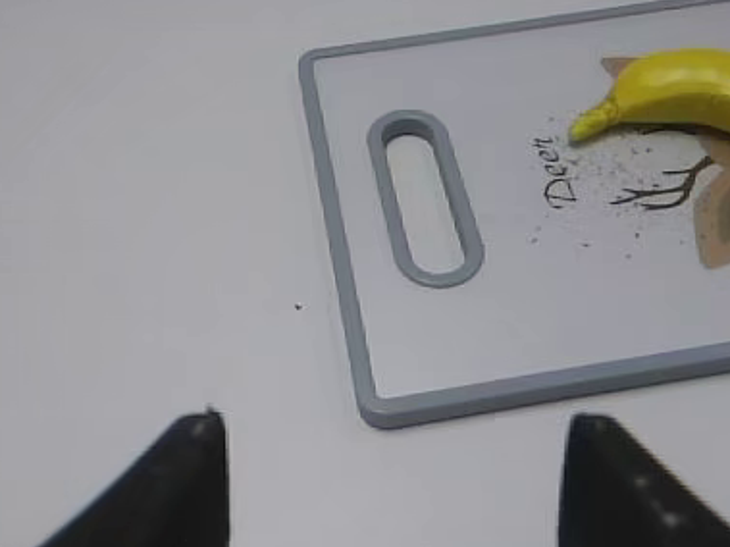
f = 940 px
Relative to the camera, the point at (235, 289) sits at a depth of 40 cm.
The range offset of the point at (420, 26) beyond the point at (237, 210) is 7 cm.
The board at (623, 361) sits 37 cm from the camera.
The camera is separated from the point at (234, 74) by 48 cm.
